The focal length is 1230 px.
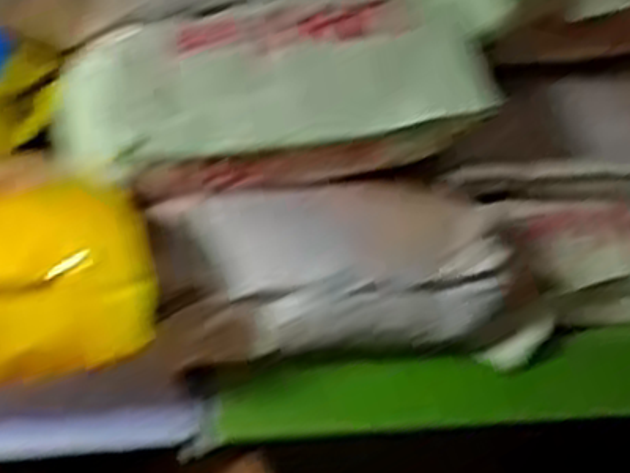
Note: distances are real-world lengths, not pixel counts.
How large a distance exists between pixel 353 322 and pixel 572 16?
0.174 meters

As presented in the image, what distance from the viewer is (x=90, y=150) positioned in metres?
0.521

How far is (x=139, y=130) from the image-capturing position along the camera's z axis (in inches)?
19.75

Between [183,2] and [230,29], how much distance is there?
0.093ft

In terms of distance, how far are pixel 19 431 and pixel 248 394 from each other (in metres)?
0.106

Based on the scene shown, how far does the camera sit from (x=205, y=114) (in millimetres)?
508

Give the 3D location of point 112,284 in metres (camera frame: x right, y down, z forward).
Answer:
(-0.078, 0.019, 0.469)

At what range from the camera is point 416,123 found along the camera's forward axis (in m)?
0.535

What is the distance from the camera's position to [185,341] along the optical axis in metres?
0.538

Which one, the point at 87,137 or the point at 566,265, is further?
the point at 566,265

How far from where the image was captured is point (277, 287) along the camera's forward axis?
0.533 meters

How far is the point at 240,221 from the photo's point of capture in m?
0.530

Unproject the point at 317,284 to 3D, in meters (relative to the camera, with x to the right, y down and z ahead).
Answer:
(0.001, 0.021, 0.537)

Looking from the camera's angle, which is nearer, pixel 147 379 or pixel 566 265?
pixel 147 379

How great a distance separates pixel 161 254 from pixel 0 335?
87mm

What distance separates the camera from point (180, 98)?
1.665 feet

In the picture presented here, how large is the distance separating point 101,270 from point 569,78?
0.970 ft

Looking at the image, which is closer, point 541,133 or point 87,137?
point 87,137

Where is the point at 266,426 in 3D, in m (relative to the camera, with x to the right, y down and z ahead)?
(-0.022, 0.089, 0.575)

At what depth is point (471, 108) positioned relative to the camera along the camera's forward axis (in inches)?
20.78

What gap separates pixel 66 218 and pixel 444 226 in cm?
17.8
